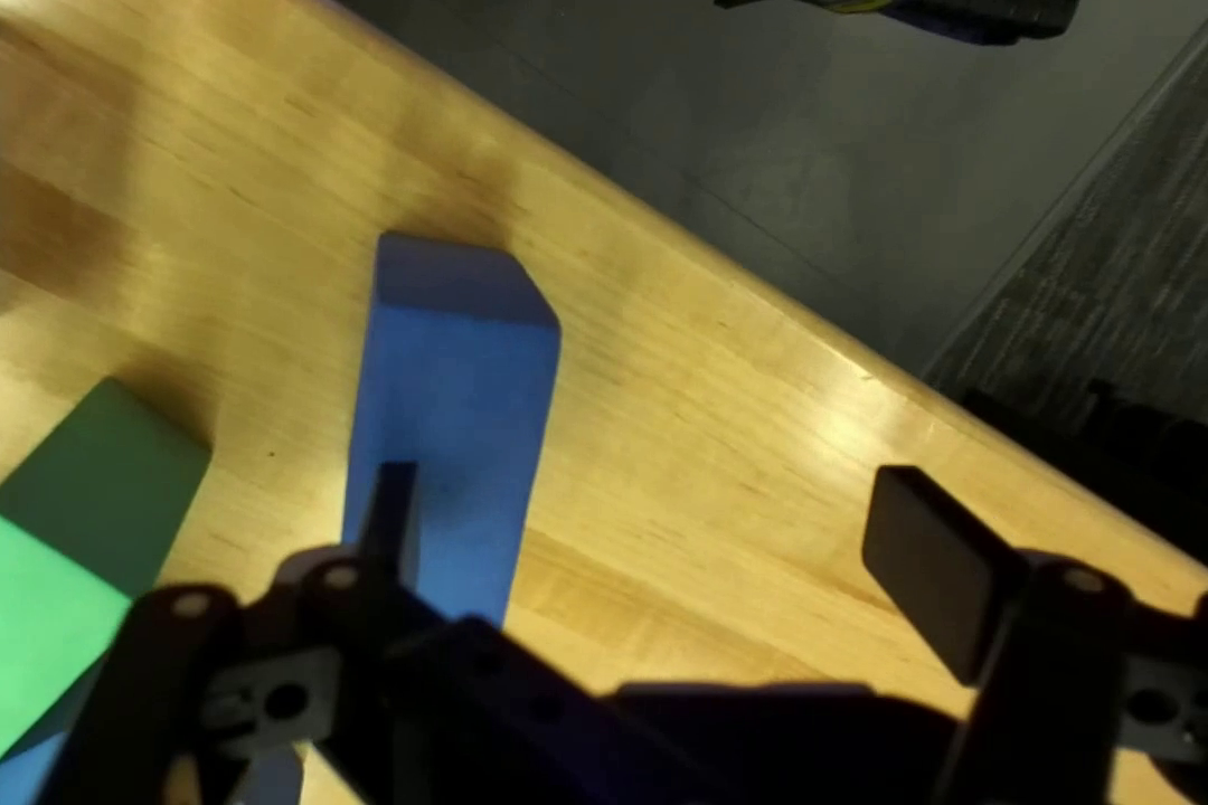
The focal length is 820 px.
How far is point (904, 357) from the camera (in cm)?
139.7
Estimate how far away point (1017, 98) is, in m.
1.262
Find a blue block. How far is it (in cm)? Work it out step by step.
Position in the image: (465, 387)
Edges: (355, 416), (541, 443)
Size in pixels = √((541 − 355)² + (443 − 416)²) = 188 px
Physical size ≈ 3.7 cm
Distance from the camera = focal length × physical size ÷ size in pixels = 820 × 3.7 ÷ 188 = 16.1 cm
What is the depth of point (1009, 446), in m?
0.268
